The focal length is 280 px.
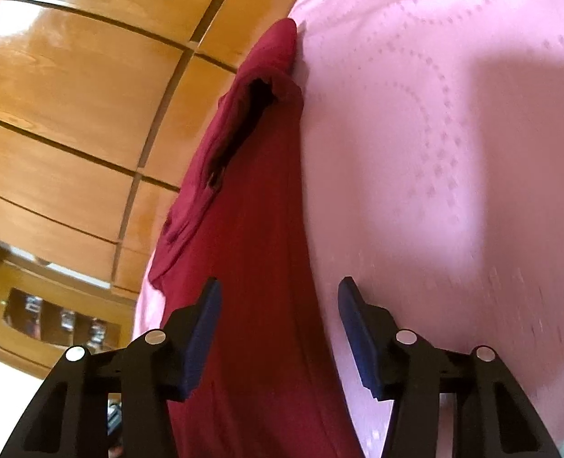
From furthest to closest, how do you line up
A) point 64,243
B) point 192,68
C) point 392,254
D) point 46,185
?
1. point 64,243
2. point 46,185
3. point 192,68
4. point 392,254

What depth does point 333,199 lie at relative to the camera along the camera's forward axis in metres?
0.149

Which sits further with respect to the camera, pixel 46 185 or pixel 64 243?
pixel 64 243

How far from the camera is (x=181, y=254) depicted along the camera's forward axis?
0.386m

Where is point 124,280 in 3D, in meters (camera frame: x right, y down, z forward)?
(-0.712, 0.241, 1.111)

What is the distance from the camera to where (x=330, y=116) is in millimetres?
175

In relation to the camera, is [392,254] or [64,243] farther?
[64,243]

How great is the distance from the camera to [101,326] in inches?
95.78

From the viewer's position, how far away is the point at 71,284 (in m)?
2.090

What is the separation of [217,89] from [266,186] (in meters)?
0.444

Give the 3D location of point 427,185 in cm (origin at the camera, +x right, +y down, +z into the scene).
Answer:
(5.7, -1.6, 9.9)

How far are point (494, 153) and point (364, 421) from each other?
4.37 inches

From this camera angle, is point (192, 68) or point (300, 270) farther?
point (192, 68)

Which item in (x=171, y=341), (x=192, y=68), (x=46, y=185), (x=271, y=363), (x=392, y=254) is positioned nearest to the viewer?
(x=171, y=341)

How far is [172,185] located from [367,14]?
2.244 feet

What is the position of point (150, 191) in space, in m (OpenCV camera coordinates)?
(-0.379, -0.104, 0.744)

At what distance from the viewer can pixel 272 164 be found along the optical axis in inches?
8.20

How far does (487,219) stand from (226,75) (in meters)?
0.569

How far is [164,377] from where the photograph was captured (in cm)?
6.5

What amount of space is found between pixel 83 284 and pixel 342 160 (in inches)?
111.70

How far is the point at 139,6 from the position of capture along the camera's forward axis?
35.9 cm

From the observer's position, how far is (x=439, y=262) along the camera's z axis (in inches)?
3.43

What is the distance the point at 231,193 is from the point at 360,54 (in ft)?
0.548
